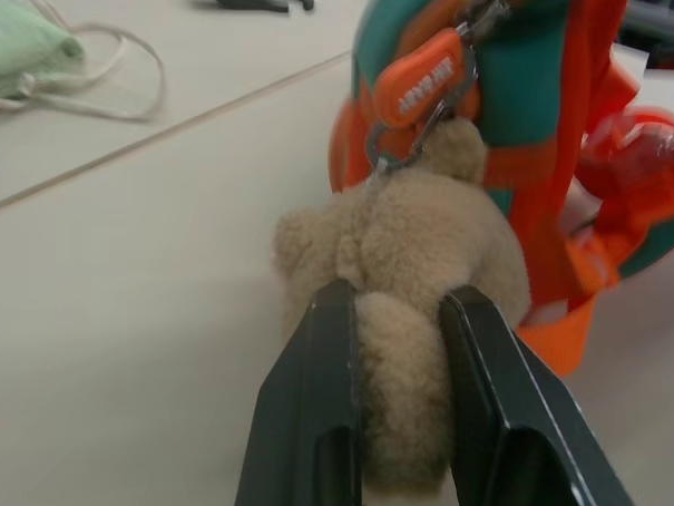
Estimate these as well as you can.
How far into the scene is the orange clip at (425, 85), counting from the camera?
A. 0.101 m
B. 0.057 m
A
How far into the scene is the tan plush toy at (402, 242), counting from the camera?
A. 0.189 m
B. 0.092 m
B
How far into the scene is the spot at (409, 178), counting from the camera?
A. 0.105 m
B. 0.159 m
A
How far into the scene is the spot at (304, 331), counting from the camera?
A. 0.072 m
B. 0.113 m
A
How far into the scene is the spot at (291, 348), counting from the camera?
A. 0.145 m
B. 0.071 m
B
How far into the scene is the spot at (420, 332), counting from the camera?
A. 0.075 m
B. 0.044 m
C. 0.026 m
A
